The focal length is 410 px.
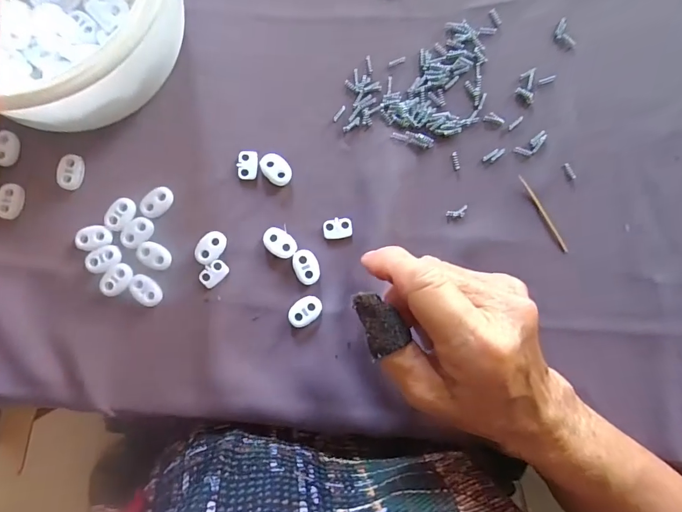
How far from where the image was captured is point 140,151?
0.853ft

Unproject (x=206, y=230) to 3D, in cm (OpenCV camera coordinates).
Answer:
(-8.8, -1.6, 25.8)

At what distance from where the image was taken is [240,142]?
0.872 ft

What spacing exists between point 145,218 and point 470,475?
25.4cm

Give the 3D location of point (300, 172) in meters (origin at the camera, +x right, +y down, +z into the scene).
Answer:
(-0.028, -0.055, 0.268)

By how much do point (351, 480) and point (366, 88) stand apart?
249mm

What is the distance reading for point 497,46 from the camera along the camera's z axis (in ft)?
0.938

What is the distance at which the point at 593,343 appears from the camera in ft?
0.941

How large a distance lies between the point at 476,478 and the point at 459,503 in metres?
0.032

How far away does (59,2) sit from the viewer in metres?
0.221

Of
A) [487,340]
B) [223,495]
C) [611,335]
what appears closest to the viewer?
[487,340]

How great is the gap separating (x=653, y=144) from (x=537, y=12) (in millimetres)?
121

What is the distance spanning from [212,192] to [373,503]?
8.11 inches

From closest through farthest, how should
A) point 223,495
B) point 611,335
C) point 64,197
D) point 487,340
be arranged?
point 487,340 < point 223,495 < point 64,197 < point 611,335

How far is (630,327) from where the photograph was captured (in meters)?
0.287

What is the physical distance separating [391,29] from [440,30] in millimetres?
34

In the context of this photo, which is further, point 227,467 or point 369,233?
point 369,233

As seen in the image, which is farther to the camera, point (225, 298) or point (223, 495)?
point (225, 298)

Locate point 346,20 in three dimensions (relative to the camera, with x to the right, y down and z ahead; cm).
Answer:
(0.3, -15.9, 27.6)

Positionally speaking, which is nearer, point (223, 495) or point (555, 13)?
point (223, 495)

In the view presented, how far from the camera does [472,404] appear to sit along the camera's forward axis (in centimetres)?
19.2

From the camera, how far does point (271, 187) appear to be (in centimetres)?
26.7

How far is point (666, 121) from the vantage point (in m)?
0.300
